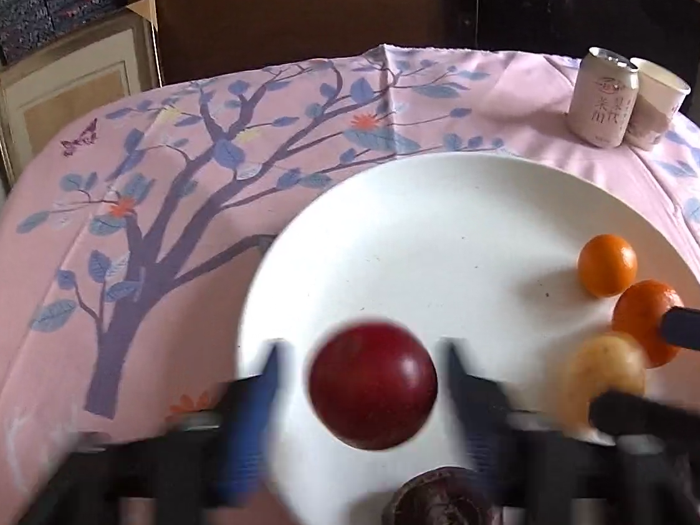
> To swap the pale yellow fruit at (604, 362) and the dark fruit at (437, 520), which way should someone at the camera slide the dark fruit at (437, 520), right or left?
right
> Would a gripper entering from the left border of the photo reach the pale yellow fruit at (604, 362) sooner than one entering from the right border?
no
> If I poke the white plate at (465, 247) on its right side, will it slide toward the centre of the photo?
yes
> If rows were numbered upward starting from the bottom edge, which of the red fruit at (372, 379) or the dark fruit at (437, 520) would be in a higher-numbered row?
the red fruit
